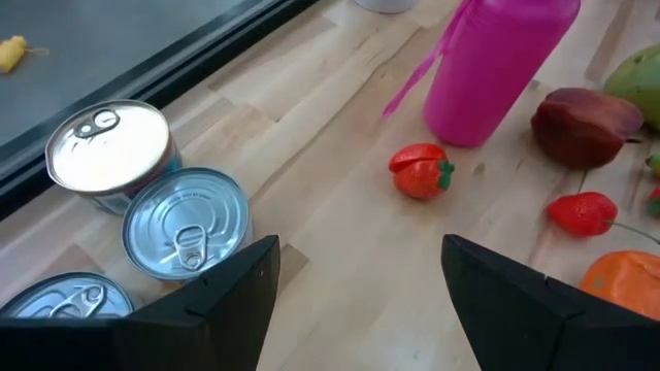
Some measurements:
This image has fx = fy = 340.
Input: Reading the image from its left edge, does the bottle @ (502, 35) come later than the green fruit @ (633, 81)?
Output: no
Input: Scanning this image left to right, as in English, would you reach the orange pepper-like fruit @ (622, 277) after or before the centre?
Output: after
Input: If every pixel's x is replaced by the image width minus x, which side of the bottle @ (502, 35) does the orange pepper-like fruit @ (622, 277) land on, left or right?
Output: left
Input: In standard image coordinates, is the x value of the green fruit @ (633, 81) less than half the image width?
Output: no
